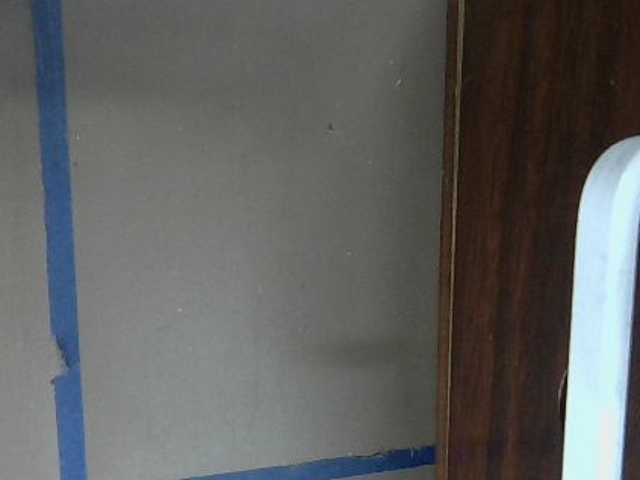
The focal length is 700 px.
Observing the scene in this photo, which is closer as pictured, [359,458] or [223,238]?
[223,238]

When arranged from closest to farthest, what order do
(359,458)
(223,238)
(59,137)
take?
(59,137)
(223,238)
(359,458)

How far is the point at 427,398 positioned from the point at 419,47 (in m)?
0.160

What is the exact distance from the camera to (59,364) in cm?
28.0

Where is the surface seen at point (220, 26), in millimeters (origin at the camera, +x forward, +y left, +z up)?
(282, 40, 85)

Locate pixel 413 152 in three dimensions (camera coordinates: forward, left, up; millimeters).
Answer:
(311, -42, 39)

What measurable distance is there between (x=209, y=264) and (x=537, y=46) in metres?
0.152

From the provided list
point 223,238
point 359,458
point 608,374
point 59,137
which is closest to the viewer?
point 608,374

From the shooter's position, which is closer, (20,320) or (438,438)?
(20,320)

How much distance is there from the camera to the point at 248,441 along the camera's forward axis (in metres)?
0.305

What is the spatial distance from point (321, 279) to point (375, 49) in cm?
10.2

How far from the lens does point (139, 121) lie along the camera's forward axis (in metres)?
0.278

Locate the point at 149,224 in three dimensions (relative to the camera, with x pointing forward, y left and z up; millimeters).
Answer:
(283, 68, 6)

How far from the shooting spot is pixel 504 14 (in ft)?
0.854

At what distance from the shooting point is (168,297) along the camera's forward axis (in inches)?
11.36

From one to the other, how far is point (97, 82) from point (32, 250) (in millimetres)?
69

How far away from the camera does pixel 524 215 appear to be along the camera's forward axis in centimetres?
25.0

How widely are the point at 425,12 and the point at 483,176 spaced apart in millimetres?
80

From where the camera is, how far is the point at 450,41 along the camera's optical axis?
0.998ft

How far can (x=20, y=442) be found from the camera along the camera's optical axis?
27.9cm

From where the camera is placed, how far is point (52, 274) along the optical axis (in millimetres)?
276

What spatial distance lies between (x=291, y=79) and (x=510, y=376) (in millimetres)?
148

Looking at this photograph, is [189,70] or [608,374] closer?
[608,374]
